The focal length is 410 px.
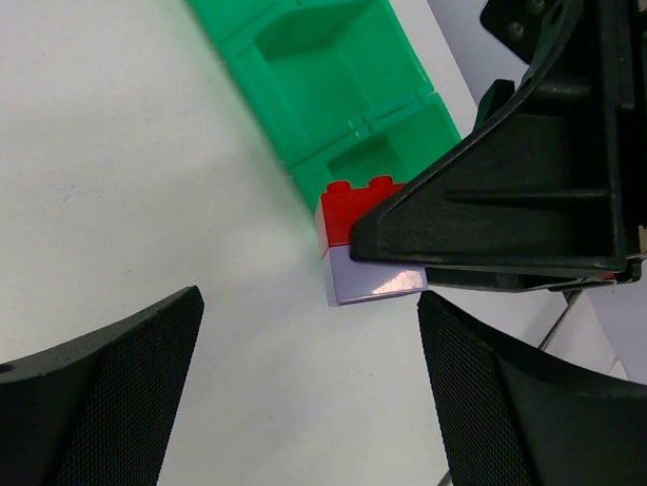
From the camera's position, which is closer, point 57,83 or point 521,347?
point 521,347

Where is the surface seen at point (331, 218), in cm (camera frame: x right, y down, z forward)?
(0.3, -0.8, 13.6)

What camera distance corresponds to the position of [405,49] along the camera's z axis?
1.399 ft

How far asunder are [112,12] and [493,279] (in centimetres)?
36.0

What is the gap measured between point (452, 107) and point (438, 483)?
47.8 cm

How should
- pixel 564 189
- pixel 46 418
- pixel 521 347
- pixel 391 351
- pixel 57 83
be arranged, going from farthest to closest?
pixel 391 351, pixel 57 83, pixel 564 189, pixel 521 347, pixel 46 418

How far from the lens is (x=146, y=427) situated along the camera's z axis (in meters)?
0.108

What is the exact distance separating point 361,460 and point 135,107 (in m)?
0.358

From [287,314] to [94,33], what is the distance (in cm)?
27.5

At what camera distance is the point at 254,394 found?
0.326m

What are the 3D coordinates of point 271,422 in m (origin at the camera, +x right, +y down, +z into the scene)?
(-0.042, 0.144, 0.328)

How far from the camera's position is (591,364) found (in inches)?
24.65

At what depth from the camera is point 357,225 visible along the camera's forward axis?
13.2 centimetres

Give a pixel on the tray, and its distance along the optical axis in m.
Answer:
(336,77), 0.465 m

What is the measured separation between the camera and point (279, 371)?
343 mm

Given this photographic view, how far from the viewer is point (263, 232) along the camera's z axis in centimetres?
36.7

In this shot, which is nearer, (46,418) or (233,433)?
(46,418)

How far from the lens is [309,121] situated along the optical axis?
16.69 inches
